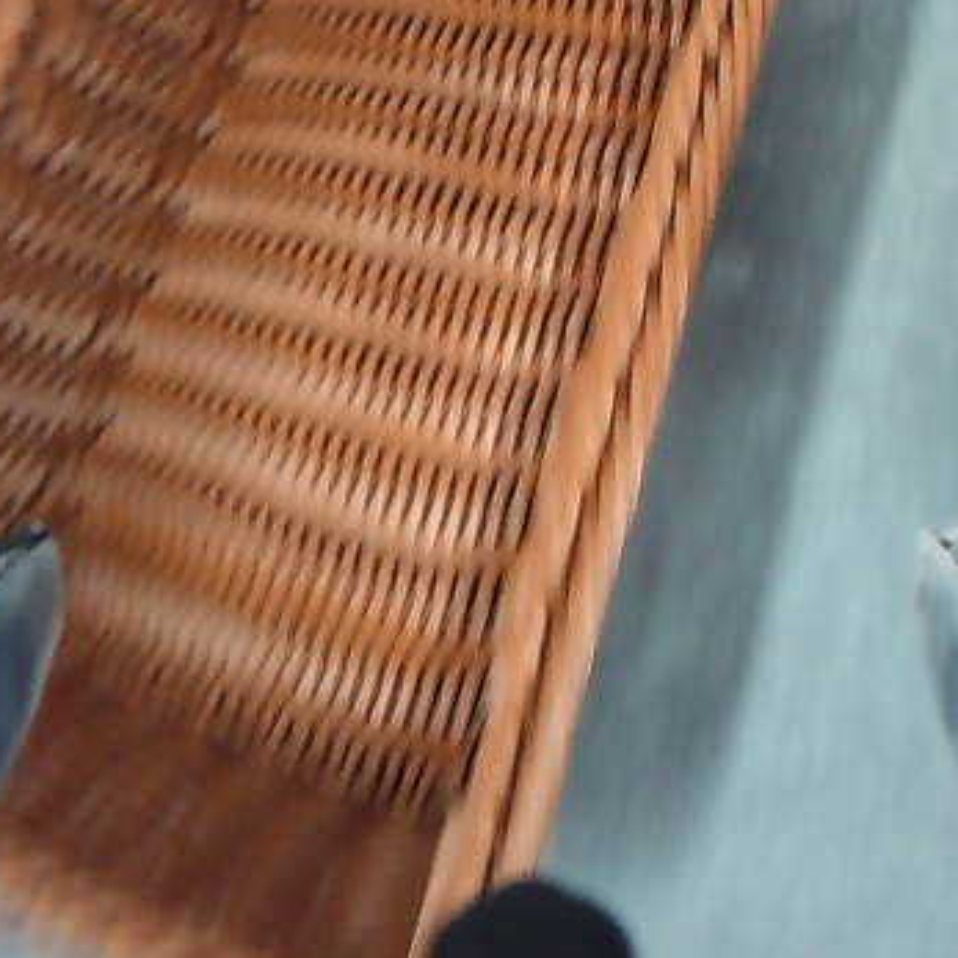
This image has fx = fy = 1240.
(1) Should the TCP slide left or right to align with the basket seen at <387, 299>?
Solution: left
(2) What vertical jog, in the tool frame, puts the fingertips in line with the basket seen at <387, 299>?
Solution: 3.5cm down
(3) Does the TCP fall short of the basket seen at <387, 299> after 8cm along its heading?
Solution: yep
